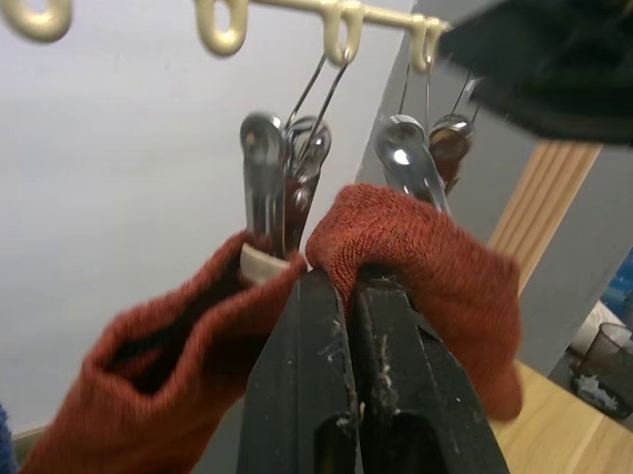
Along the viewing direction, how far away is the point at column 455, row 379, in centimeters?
around 6.6 cm

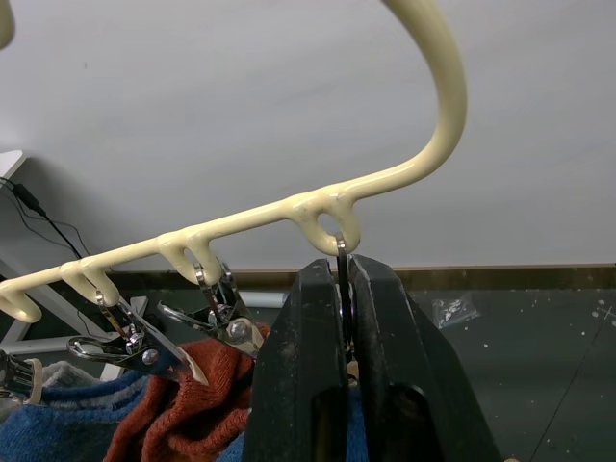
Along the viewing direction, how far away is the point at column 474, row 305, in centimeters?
around 101.7 cm

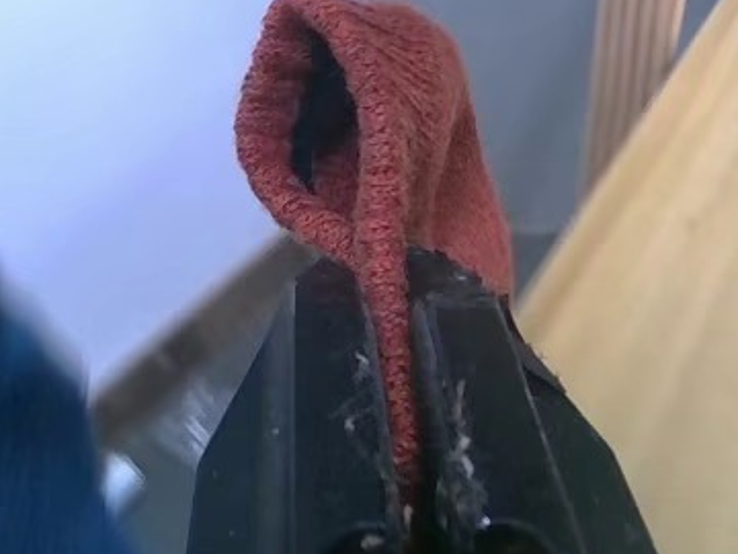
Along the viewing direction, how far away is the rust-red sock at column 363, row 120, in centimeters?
around 8.9 cm

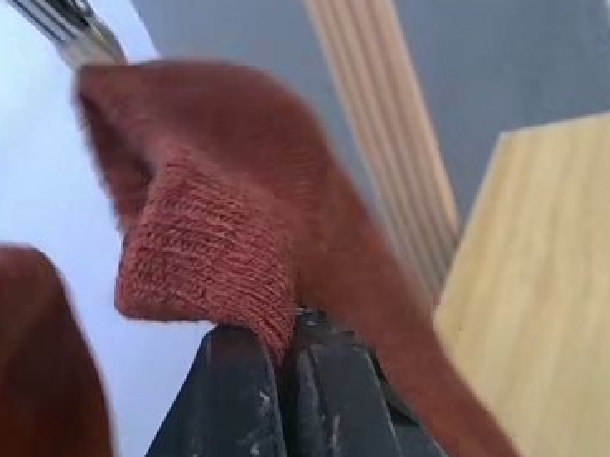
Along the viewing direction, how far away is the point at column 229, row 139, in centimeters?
around 11.6 cm

